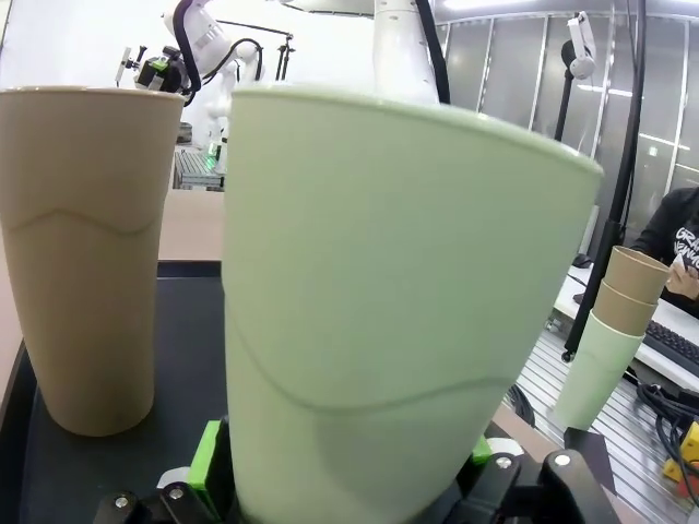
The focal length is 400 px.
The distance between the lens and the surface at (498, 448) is 10.0 centimeters.
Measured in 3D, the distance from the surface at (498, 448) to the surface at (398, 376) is 6.2 centimeters.
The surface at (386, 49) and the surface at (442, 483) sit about 65.7 centimeters from each other.
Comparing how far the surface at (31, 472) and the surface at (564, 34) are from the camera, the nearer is the surface at (31, 472).
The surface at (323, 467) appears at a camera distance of 7.2 centimeters.
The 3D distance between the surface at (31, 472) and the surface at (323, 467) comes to 15.5 centimeters.
